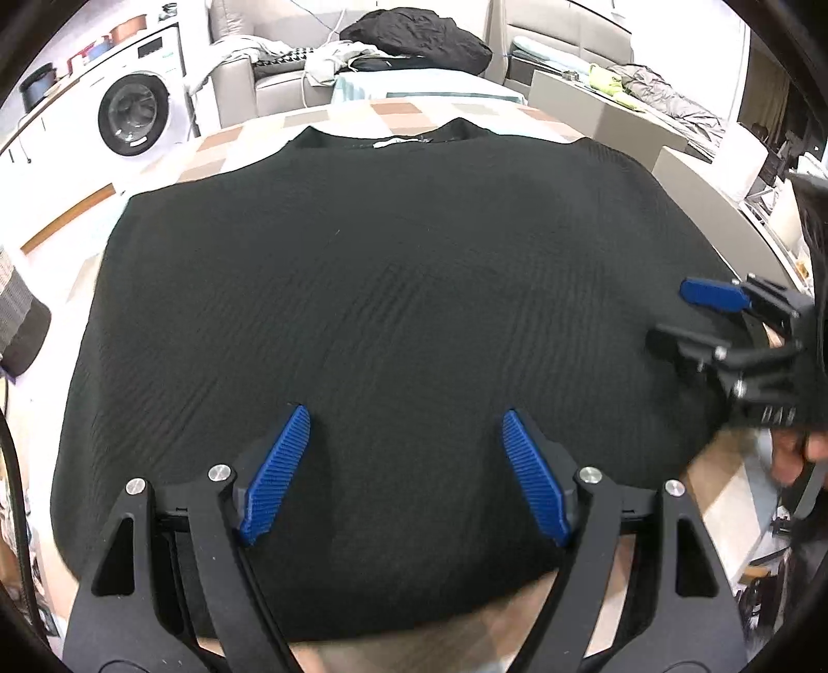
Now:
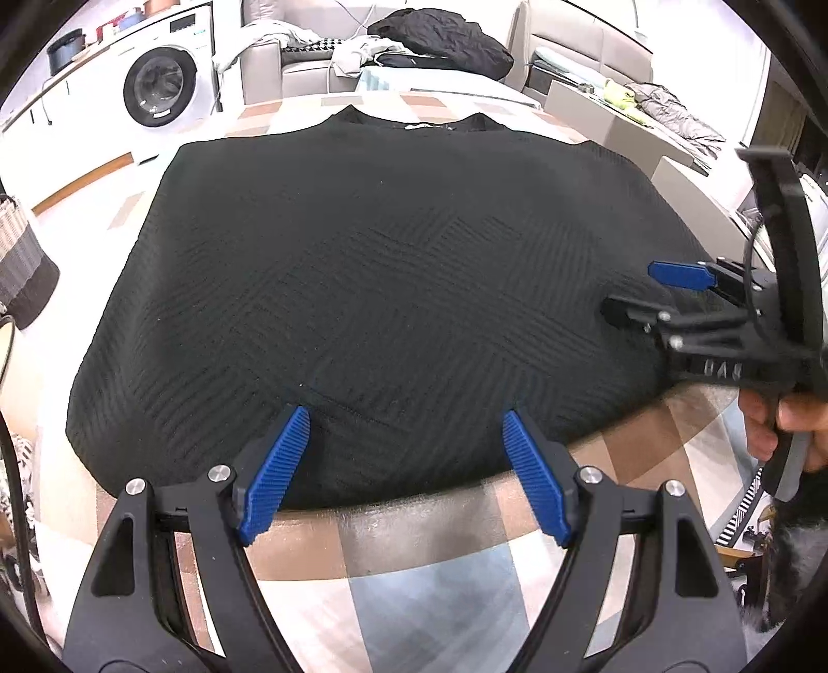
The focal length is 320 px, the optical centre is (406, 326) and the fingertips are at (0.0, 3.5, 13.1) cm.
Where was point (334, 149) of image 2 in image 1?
[292, 181]
